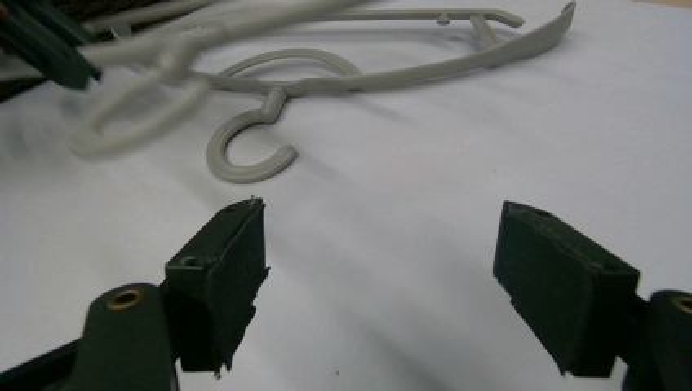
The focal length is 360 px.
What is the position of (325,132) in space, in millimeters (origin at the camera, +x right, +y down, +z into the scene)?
(-13, -42, 240)

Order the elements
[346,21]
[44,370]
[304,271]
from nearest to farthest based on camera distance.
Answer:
[44,370] < [304,271] < [346,21]

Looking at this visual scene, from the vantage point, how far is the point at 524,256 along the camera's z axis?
0.283 ft

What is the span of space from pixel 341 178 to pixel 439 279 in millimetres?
82

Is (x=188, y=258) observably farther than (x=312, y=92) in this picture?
No

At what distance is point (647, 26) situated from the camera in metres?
0.275

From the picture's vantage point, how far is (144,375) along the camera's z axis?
0.048 m

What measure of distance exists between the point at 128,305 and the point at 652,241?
206mm

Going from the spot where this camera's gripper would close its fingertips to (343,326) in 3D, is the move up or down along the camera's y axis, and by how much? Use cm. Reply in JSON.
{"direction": "down", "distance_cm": 5.1}

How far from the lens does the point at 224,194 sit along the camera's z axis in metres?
0.215

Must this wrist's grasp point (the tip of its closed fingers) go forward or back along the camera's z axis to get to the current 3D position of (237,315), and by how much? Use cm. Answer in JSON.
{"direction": "back", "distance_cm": 3.5}

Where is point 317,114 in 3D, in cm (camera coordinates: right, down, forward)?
(-2.0, -5.8, 25.4)

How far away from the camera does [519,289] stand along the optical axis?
8.8cm

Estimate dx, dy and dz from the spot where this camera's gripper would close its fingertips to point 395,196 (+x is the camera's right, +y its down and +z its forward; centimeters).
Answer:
(1.9, -0.6, 8.6)

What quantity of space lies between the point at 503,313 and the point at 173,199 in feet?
0.630

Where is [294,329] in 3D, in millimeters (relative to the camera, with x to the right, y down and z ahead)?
(-23, 60, 158)

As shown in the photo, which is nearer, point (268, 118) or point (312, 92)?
point (268, 118)

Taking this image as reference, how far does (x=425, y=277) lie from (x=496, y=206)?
5.7 cm

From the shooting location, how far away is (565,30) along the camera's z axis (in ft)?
0.868

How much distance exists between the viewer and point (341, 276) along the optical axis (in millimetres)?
171

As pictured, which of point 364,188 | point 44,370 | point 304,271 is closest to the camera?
point 44,370

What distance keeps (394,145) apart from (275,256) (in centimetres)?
10.1

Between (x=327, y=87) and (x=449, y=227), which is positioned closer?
(x=449, y=227)

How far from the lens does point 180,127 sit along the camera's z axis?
10.42 inches

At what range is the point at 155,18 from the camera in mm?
375

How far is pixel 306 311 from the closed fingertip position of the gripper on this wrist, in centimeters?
7.3

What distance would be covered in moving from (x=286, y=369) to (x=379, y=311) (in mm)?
46
